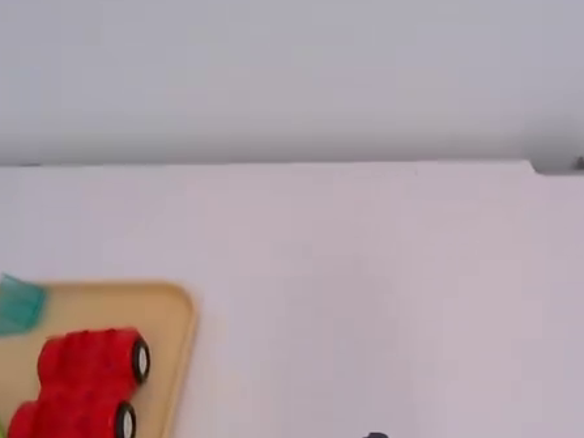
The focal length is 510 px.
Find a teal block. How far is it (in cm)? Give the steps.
Pixel: (9, 306)
Edges: (5, 337), (23, 281)
Size in the image = √((23 - 5)² + (337 - 281)²) = 59 px
Physical size ≈ 4.1 cm
Depth = focal length · physical size / size in the image = 510 · 4.1 / 59 = 35.4 cm
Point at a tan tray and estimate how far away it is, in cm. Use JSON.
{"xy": [173, 341], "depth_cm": 35.2}
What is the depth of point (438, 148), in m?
0.558
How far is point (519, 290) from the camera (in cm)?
40.0
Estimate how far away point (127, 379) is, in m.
0.309
